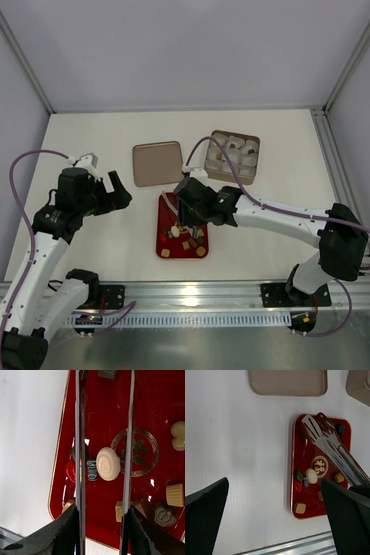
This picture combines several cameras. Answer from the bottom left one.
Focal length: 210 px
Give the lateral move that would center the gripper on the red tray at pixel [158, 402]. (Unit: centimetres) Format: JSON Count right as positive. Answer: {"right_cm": 5.5}
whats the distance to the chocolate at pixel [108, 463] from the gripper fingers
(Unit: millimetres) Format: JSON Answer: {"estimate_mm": 93}
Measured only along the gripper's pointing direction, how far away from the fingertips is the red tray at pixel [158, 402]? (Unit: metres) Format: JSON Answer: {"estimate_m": 0.116}
